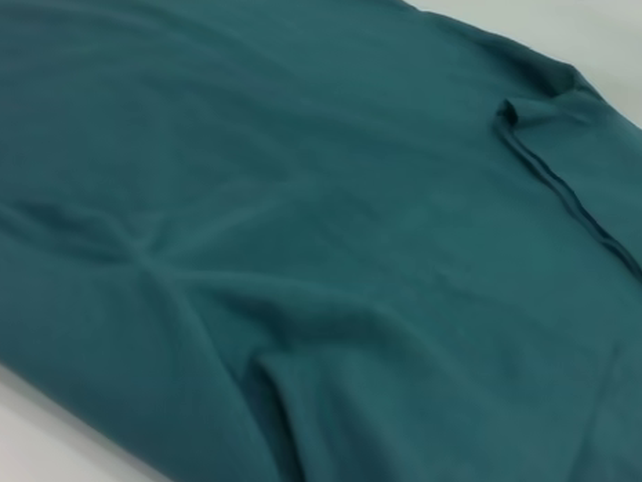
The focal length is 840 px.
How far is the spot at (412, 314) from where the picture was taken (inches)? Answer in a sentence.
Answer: That's 13 inches.
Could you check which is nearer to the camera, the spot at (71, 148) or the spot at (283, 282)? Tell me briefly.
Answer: Closer: the spot at (283, 282)
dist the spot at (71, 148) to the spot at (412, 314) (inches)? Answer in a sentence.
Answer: It's about 7 inches.
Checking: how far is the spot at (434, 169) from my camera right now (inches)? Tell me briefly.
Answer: Somewhere near 17 inches.
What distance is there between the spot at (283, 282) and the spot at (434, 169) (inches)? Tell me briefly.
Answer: Around 6 inches, point to point.
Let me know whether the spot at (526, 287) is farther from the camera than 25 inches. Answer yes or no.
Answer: No.
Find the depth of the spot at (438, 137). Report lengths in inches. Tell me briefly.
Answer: Approximately 19 inches.
